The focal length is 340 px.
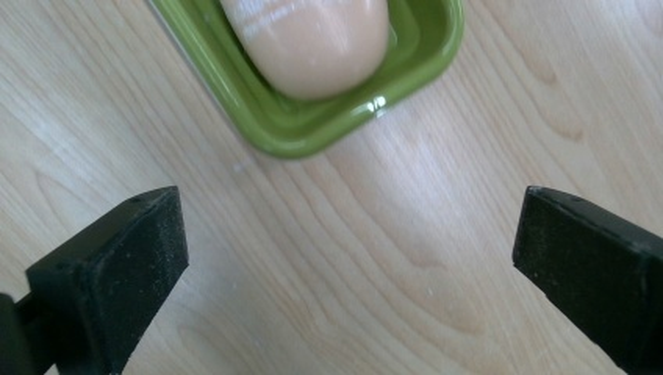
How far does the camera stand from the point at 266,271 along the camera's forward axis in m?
0.169

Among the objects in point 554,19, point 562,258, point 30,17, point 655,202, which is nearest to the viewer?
point 562,258

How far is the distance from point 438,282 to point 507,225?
0.151 ft

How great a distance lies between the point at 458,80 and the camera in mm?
161

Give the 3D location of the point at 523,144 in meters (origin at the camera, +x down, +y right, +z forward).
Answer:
(-0.021, 0.096, 0.169)

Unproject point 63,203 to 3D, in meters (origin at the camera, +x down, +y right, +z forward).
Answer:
(0.008, -0.122, 0.153)

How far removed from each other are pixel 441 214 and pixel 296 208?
73mm

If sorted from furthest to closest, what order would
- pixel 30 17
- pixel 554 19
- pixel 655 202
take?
1. pixel 655 202
2. pixel 554 19
3. pixel 30 17

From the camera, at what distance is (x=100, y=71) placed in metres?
0.145

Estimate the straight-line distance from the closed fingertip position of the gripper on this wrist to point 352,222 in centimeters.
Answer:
5.7

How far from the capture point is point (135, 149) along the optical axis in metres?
0.152

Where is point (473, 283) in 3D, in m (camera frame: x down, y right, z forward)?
(0.051, 0.076, 0.180)

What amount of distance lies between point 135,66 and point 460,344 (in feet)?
0.698

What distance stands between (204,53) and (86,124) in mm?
73

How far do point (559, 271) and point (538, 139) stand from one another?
11.7 centimetres

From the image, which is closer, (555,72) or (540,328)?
(555,72)

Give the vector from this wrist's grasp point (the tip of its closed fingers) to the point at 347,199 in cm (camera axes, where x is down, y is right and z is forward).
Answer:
(-0.1, -0.1, 5.4)

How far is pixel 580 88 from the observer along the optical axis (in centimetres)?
16.7

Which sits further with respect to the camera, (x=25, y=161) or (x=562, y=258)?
(x=25, y=161)

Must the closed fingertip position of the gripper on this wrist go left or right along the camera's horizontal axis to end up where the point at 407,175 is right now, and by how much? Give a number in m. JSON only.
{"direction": "right", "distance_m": 0.029}

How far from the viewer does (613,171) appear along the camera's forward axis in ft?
0.576

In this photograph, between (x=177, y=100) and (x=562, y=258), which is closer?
(x=562, y=258)

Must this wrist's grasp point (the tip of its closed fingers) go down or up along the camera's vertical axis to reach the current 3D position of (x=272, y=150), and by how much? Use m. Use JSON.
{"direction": "up", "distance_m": 0.020}

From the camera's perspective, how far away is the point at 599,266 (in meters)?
0.065

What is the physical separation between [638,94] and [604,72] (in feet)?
0.074

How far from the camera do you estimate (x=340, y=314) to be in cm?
17.7

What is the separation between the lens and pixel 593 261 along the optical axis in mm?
66
